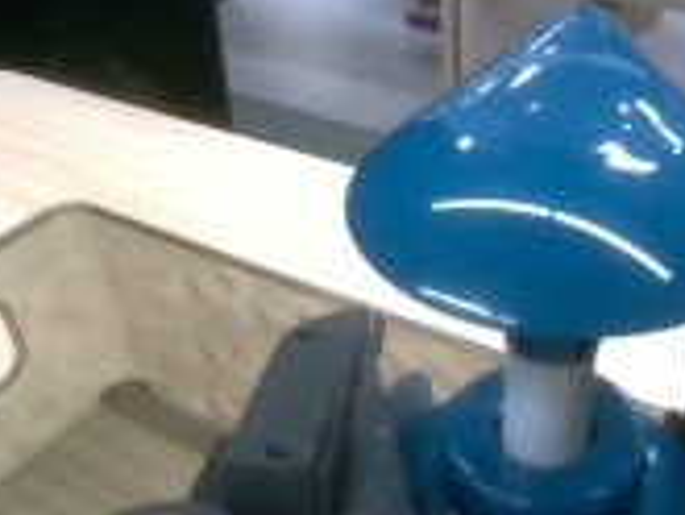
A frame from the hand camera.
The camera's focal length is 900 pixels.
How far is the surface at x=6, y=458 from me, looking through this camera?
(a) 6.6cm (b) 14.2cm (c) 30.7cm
(c)
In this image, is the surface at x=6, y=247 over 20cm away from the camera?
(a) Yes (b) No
(a)
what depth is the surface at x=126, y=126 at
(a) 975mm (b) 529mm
(b)
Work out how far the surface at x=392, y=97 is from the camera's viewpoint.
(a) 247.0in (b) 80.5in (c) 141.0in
(b)
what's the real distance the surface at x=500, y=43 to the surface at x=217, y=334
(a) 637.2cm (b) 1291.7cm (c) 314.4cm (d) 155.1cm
(d)
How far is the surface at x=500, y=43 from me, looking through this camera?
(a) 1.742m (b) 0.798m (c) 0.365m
(a)
